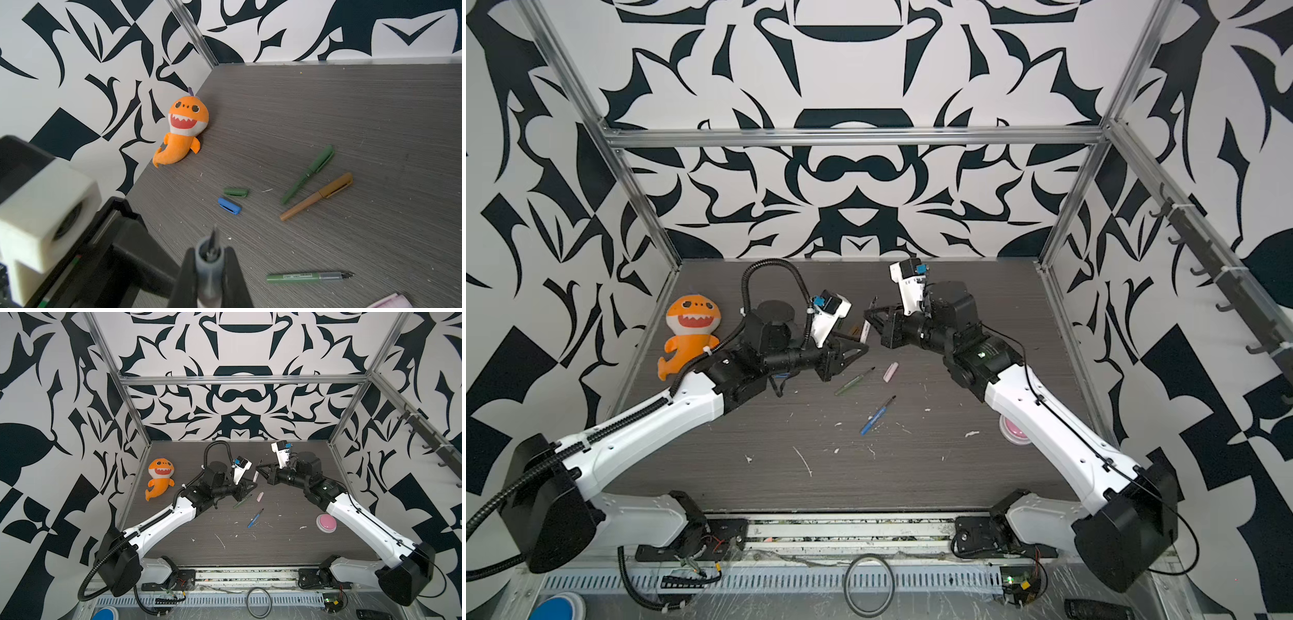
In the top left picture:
Compared with the jaws, the loose green cap near 235,191 is off to the right.
Ignoring sideways offset, the loose green cap near 235,191 is ahead of the fingertips along the gripper's axis by 29.8 centimeters.
